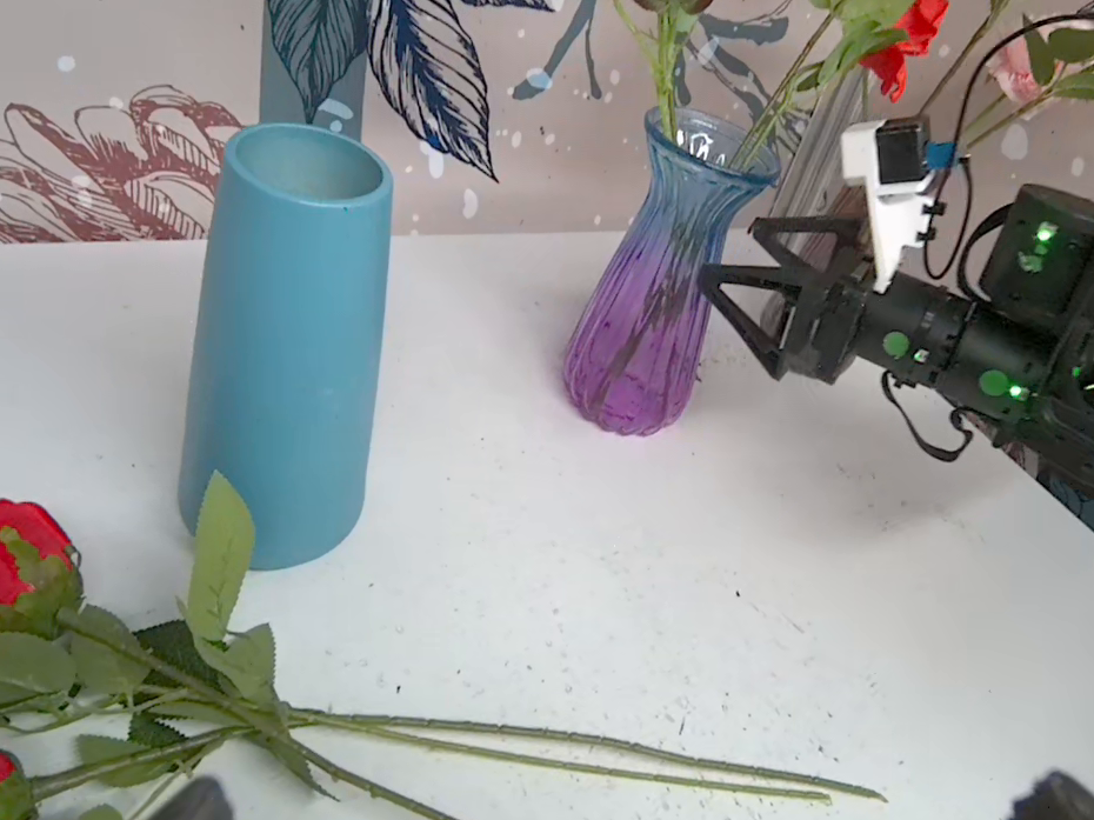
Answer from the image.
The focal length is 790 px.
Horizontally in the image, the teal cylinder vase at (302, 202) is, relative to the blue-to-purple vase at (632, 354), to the left.
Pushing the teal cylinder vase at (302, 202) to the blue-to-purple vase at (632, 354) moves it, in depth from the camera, farther
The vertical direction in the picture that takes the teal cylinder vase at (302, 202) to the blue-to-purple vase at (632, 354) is down.
